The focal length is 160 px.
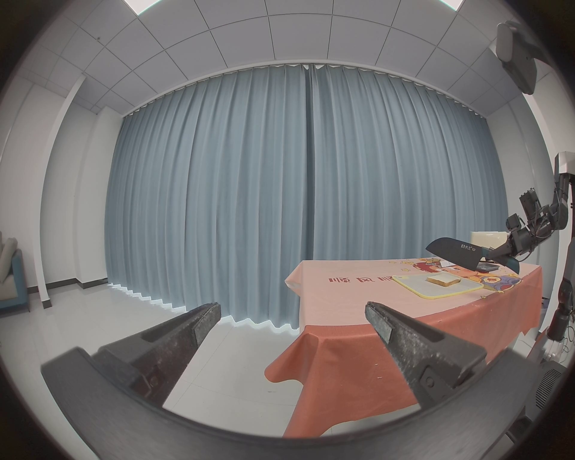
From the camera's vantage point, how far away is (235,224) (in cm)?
132.8

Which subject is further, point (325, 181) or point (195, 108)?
point (195, 108)

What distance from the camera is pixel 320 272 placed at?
0.554 metres

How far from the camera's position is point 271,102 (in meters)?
1.322

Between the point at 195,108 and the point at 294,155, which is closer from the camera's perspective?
the point at 294,155

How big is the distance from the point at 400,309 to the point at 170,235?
184.1 centimetres

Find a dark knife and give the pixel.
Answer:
(458, 251)

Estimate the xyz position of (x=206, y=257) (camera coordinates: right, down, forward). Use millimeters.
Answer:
(-770, 268, 1373)

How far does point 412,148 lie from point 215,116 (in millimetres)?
2075

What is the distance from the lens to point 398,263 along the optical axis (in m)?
0.655

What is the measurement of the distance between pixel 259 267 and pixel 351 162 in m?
1.241

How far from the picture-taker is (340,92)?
1.277 metres

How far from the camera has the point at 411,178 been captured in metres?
1.205

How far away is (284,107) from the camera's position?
4.210ft

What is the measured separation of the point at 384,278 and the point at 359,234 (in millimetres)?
871

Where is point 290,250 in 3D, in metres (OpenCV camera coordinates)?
(0.026, 0.179, 1.284)

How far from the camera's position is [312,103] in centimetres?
126.8

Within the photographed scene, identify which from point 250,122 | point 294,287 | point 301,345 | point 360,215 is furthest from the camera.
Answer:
point 250,122
